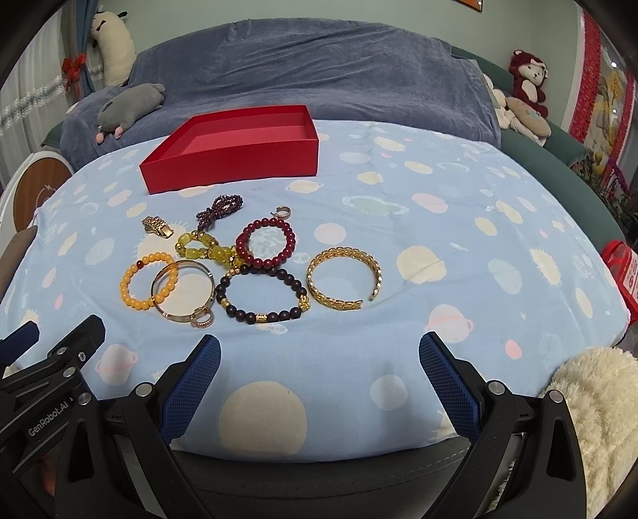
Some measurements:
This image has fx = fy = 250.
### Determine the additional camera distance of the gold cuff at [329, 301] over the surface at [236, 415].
Roughly 57 mm

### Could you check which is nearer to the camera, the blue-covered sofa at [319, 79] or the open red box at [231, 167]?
The open red box

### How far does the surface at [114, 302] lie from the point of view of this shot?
Roughly 166 mm

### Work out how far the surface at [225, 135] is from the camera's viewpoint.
Roughly 420 mm

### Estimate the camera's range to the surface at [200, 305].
Roughly 173 mm

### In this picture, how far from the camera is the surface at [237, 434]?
Roughly 115 mm

